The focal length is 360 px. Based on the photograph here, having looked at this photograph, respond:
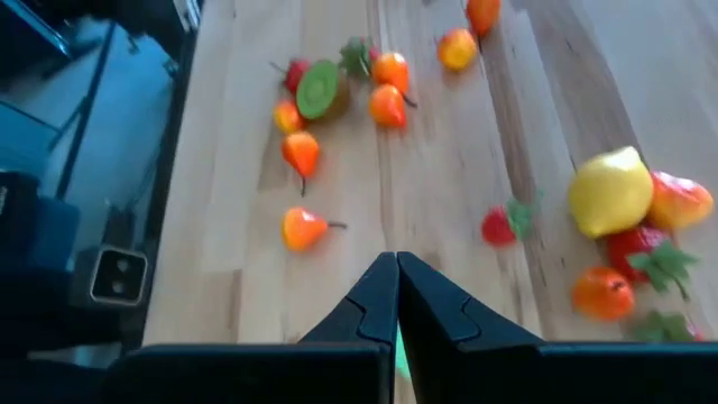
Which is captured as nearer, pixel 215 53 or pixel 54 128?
pixel 215 53

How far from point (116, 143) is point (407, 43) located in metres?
1.860

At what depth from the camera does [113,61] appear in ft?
6.529

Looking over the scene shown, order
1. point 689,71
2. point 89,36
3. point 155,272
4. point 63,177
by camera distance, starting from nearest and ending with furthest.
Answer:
point 689,71 < point 155,272 < point 63,177 < point 89,36

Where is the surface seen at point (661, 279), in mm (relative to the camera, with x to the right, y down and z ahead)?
(167, 44, 202)

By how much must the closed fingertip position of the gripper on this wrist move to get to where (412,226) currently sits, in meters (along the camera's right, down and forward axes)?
(0.024, 0.000, 0.165)

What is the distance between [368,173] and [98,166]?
6.218 ft

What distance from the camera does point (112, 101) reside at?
6.072 ft

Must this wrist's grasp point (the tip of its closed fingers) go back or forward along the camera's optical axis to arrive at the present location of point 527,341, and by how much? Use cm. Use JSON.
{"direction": "back", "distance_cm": 5.2}

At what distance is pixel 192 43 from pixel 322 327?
1.576 feet

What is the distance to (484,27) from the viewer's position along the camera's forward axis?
0.308m

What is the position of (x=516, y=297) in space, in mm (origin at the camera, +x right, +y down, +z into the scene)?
(98, 63, 236)

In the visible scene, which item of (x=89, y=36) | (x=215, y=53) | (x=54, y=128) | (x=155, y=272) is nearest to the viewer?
(x=155, y=272)

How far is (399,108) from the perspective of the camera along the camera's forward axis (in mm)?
295

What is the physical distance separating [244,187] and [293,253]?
0.280 ft

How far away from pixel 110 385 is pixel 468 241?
0.802 feet

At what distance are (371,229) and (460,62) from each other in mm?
158

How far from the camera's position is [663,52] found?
26.7cm

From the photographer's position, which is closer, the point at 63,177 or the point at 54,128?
the point at 63,177

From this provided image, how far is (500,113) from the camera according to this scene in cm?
28.7

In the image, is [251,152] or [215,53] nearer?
[251,152]

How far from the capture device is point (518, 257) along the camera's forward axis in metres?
0.244

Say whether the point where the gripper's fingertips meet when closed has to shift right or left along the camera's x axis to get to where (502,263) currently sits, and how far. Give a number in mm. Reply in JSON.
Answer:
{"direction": "right", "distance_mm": 82}

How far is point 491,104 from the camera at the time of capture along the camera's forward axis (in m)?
0.292

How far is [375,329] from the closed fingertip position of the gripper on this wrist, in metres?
0.049

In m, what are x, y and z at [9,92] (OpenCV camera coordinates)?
(-2.183, -0.668, 2.196)

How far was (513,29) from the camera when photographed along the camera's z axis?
313 mm
